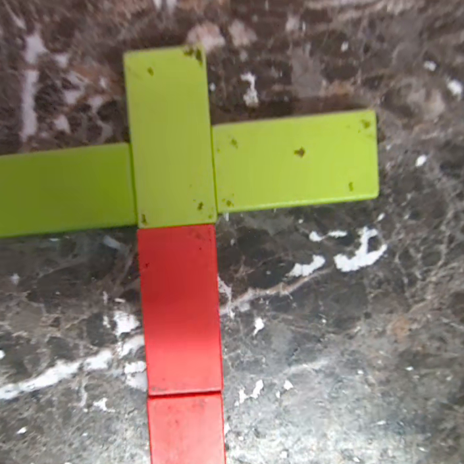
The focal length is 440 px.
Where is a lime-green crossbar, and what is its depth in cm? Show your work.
Position in the image: (289, 162)
Edges: (214, 169), (376, 153)
Size in pixels = √((376 - 214)² + (169 - 153)²) = 163 px
Real size ≈ 5.9 cm
Distance from the camera = focal length · real size / size in pixels = 440 · 5.9 / 163 = 15.9 cm
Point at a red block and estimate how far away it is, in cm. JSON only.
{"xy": [184, 420], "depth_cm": 17.2}
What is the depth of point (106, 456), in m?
0.189
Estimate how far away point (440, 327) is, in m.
0.181
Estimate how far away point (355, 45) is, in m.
0.173
